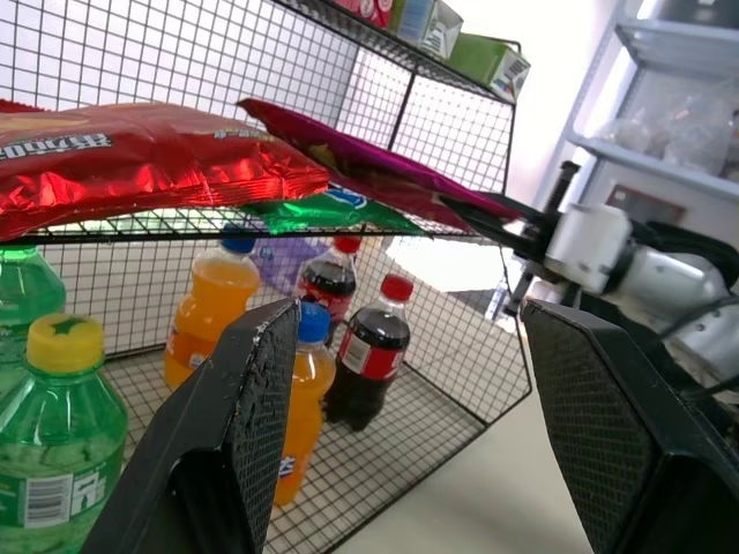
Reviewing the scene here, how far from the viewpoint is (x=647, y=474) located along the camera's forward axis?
0.060m

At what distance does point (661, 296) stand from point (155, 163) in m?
0.328

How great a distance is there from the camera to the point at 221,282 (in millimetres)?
362

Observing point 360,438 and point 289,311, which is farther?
point 360,438

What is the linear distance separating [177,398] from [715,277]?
1.214 feet

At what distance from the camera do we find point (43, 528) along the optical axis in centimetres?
21.6

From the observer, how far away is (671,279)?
315 millimetres

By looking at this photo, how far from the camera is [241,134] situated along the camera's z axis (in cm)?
21.2

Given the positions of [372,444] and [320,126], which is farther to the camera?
[372,444]

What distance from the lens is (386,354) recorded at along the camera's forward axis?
39.3 cm

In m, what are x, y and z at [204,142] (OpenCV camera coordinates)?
(-0.072, -0.060, 0.197)

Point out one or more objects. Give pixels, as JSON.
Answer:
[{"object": "pink bag", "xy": [370, 162]}]

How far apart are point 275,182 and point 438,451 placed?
0.335 meters

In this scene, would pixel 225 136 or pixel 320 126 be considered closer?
pixel 225 136

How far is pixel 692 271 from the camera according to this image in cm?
31.4

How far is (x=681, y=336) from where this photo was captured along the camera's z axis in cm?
31.8

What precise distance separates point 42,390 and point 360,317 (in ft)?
0.803

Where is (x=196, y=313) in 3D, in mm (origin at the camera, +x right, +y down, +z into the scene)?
(-138, 27, 362)
